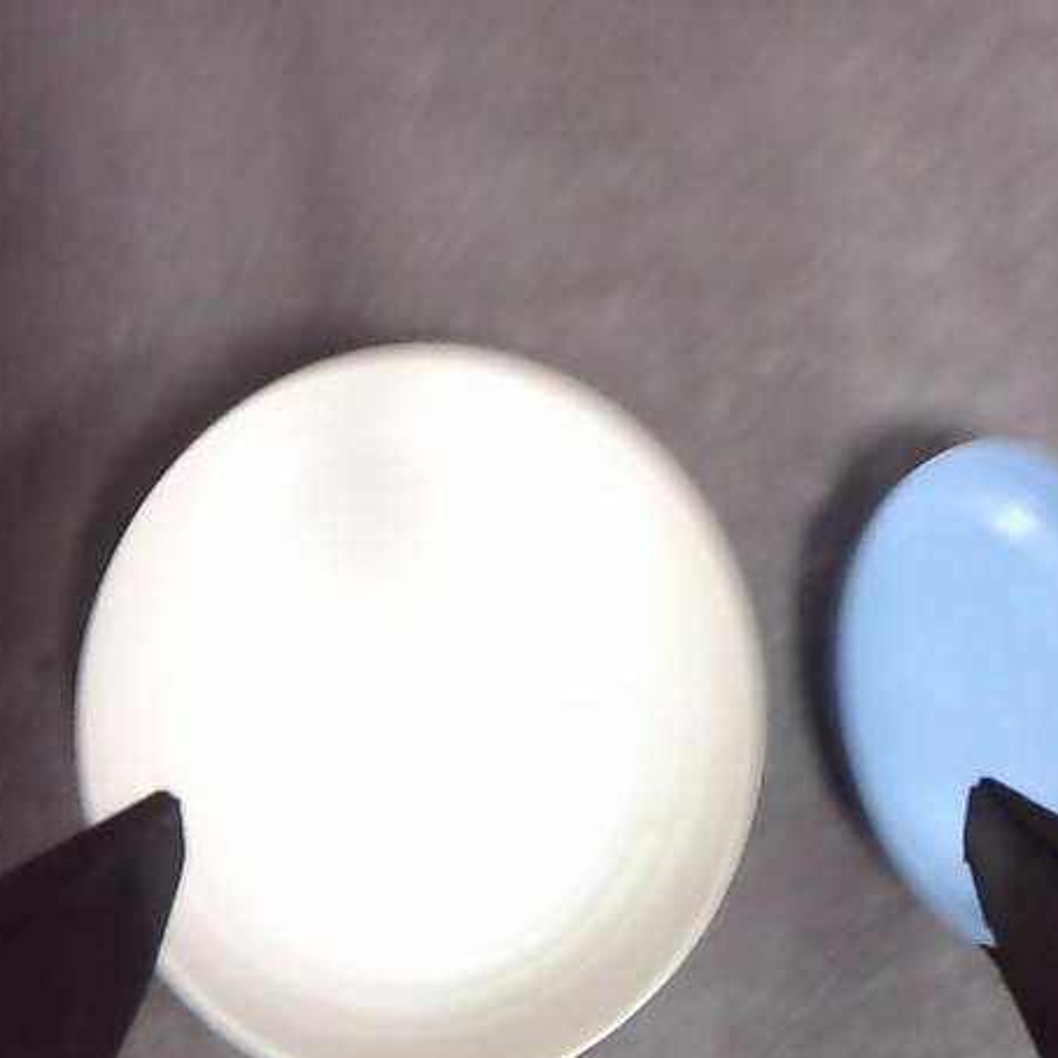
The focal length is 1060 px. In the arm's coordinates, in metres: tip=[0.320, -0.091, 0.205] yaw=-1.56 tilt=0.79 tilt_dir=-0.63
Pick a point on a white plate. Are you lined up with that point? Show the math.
White plate: at (422, 711)
Where the gripper would land, going straight down: (219, 825)
Gap right in the picture ≈ 0.055 m
Gap up in the picture ≈ 0.032 m
Picture right, in the arm's axes = (cos(yaw), sin(yaw)) = (cos(-1.56), sin(-1.56)) = (0.011, -1.000)
Picture up, in the arm's axes = (-sin(yaw), cos(yaw)) = (1.000, 0.011)
Move = gap right * picture right + gap up * picture up = 0.055 * (0.011, -1.000) + 0.032 * (1.000, 0.011) = (0.033, -0.055) m
Target = tip + move = (0.320, -0.091) + (0.033, -0.055) = (0.353, -0.146) m
Distance to move = sqrt(0.033^2 + (-0.055)^2) = 0.064 m
Lined up (within 0.02 m)? 0.064 >= 0.02, so no
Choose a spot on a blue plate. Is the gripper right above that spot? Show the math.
Blue plate: at (1010, 653)
Where the gripper would land, going straight down: (219, 825)
Gap right in the picture ≈ 0.317 m
Gap up in the picture ≈ 0.070 m
Picture right, in the arm's axes = (cos(yaw), sin(yaw)) = (cos(-1.56), sin(-1.56)) = (0.011, -1.000)
Picture up, in the arm's axes = (-sin(yaw), cos(yaw)) = (1.000, 0.011)
Move = gap right * picture right + gap up * picture up = 0.317 * (0.011, -1.000) + 0.070 * (1.000, 0.011) = (0.073, -0.316) m
Target = tip + move = (0.320, -0.091) + (0.073, -0.316) = (0.393, -0.407) m
Distance to move = sqrt(0.073^2 + (-0.316)^2) = 0.324 m
Lined up (within 0.02 m)? 0.324 >= 0.02, so no
